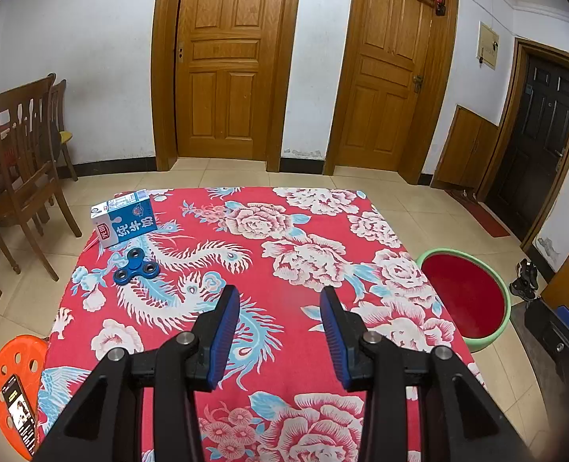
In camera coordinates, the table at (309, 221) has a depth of 0.44 metres.
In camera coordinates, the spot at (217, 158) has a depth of 1.98 metres.
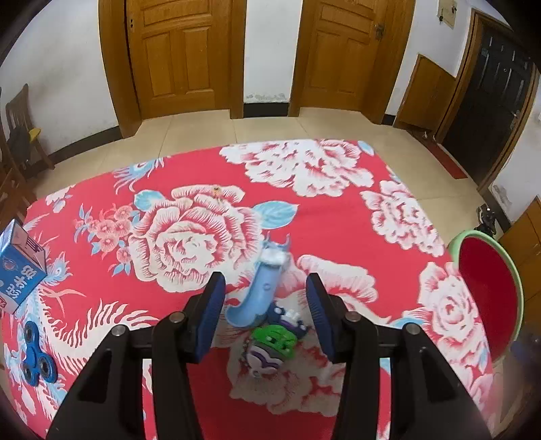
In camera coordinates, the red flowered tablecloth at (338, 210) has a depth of 0.19 metres.
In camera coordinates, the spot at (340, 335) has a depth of 0.07 metres.
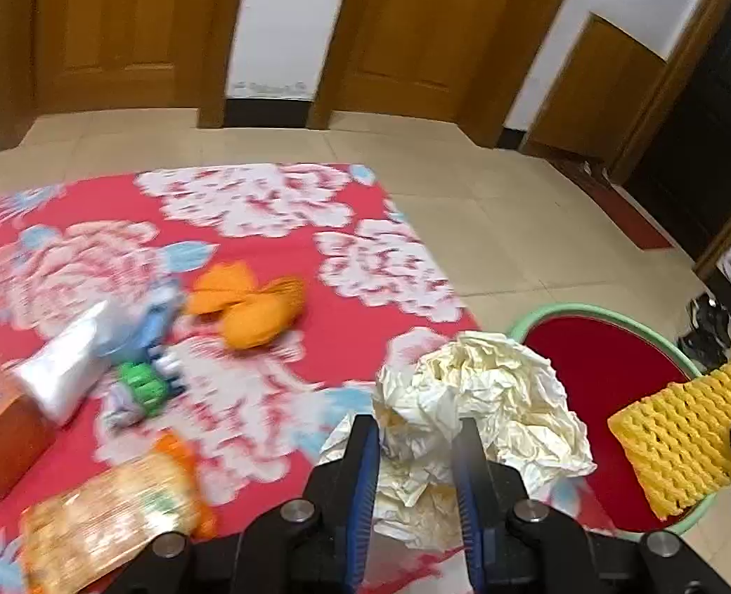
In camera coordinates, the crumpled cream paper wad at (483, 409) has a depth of 0.11 metres.
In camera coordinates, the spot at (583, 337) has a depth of 0.40 metres.
